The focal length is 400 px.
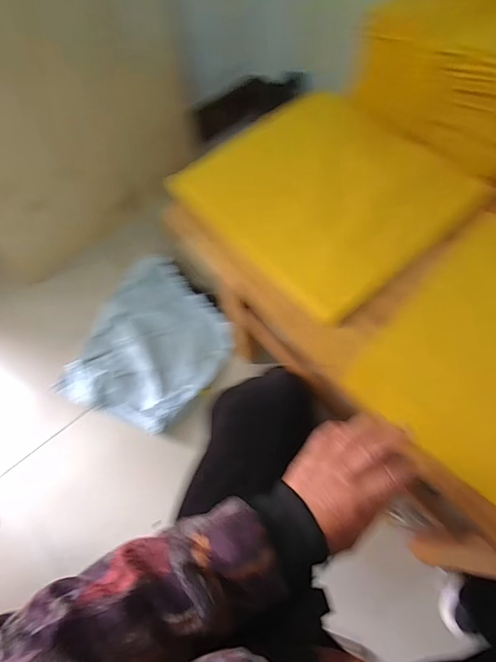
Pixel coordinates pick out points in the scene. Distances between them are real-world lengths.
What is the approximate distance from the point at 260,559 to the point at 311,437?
0.117m

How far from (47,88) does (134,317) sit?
1.706ft

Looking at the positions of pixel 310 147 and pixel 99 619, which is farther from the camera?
pixel 310 147

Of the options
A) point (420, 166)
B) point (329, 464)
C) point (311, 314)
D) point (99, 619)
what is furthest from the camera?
point (420, 166)

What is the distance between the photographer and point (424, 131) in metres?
0.563

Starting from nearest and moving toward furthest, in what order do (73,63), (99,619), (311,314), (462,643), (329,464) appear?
(99,619) → (329,464) → (311,314) → (462,643) → (73,63)

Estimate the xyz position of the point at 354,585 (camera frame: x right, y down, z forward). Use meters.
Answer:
(0.229, 0.549, 0.815)

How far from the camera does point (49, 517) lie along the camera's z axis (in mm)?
832

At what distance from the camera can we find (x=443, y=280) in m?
0.486

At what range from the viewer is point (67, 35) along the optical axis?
88.0 centimetres

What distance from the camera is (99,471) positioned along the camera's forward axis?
2.947 ft

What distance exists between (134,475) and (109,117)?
846 millimetres

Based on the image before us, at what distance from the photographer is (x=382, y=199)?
21.62 inches

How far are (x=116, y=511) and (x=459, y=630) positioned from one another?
2.329 ft

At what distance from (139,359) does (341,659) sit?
75.8 cm

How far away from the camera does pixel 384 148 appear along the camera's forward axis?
580 mm

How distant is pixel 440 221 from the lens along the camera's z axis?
0.518 meters

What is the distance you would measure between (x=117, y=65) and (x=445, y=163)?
2.567 ft

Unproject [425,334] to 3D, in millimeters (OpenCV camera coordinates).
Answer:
(207, 6, 460)

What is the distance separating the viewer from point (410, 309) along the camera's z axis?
18.69 inches

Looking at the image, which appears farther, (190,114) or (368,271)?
(190,114)

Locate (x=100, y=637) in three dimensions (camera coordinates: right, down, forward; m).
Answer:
(-0.093, 0.194, 0.241)

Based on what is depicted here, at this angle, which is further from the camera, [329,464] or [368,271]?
[368,271]
